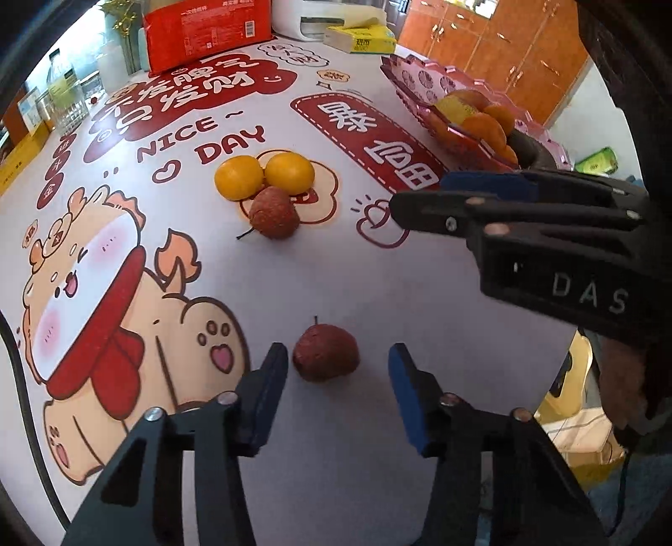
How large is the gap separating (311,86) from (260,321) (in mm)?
315

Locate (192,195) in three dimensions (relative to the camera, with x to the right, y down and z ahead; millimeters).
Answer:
(-111, -70, 172)

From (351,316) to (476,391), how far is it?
0.329 ft

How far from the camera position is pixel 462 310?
167 mm

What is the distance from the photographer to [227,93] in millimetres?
246

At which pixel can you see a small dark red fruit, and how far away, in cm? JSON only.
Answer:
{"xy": [325, 354], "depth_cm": 11.8}

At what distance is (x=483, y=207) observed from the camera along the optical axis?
0.070 metres

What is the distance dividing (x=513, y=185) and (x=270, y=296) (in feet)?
0.497

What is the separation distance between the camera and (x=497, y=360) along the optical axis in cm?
15.5

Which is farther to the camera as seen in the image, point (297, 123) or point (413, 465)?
point (297, 123)

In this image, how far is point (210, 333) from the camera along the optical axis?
13.6cm

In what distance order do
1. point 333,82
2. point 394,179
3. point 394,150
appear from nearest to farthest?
1. point 394,179
2. point 394,150
3. point 333,82

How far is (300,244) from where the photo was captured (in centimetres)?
16.8

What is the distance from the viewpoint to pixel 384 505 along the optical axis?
0.108m

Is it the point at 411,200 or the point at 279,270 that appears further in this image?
the point at 279,270

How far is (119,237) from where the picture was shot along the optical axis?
14.8cm

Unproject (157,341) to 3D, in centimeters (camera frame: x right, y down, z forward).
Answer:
(-10.7, 3.4, 12.7)

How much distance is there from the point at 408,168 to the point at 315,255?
0.133 meters
